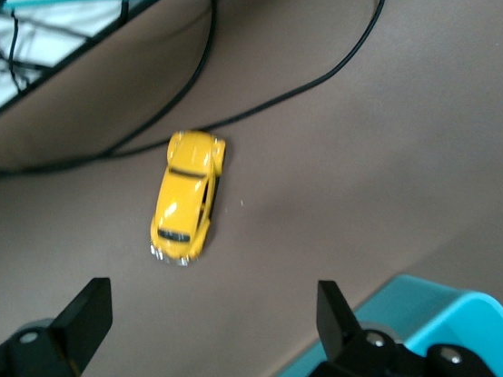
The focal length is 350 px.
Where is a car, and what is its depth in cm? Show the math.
Pixel: (186, 196)
Edge pixels: (173, 259), (201, 131)
Apparent span = √((201 − 173)² + (259 − 131)²) = 131 px
Real span ≈ 11.0 cm
Distance = focal length × real span ÷ apparent span = 350 × 11.0 ÷ 131 = 29.4 cm
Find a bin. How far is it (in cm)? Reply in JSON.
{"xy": [429, 313], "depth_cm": 21.1}
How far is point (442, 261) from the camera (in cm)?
29.7
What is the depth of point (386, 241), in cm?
30.1
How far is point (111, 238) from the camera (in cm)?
31.3
